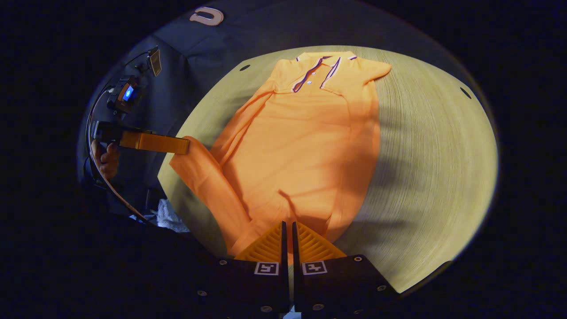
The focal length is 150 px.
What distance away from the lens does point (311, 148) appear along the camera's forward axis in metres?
0.177

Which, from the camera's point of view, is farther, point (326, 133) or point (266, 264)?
point (326, 133)

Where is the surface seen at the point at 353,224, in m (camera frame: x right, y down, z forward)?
(0.072, 0.073, 0.123)

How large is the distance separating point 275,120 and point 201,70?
778 millimetres

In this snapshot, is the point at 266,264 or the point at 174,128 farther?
the point at 174,128

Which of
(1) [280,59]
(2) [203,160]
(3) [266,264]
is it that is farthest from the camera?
(1) [280,59]

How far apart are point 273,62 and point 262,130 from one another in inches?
14.40

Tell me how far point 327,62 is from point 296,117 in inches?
8.43

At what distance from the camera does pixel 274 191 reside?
173mm

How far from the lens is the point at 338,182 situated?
146 mm

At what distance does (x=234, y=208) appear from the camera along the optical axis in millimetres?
172

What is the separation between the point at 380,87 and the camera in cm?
17.2

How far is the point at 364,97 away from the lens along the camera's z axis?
170 millimetres

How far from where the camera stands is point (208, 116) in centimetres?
36.2

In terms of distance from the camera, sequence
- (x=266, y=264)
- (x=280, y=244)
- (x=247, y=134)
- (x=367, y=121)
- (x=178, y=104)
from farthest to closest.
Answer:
(x=178, y=104) → (x=247, y=134) → (x=367, y=121) → (x=280, y=244) → (x=266, y=264)

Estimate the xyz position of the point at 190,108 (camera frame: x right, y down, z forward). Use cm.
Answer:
(-69.9, -46.2, 81.1)

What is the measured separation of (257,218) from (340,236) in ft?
0.325

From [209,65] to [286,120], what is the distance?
76.7cm

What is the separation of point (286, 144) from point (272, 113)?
0.082m

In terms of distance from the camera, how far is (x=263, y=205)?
166mm

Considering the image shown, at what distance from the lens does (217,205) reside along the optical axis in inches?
7.16

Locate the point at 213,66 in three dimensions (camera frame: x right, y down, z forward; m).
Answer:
(-0.401, -0.621, 0.549)

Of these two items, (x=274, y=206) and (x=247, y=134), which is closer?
(x=274, y=206)
